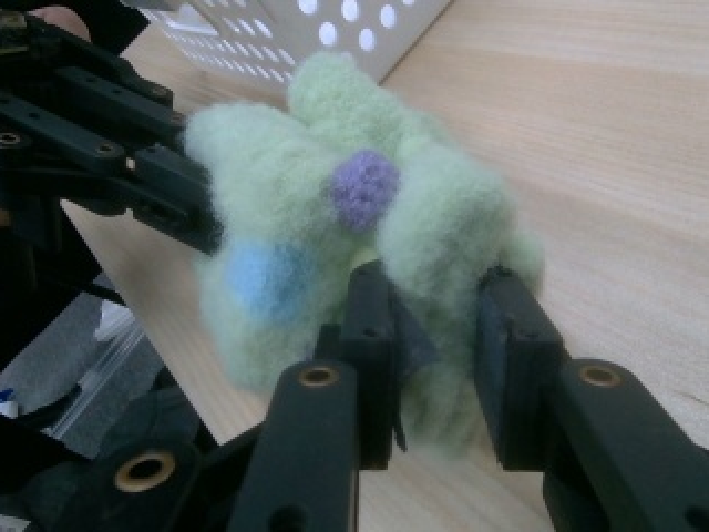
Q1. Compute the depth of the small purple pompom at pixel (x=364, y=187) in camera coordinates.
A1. 0.09 meters

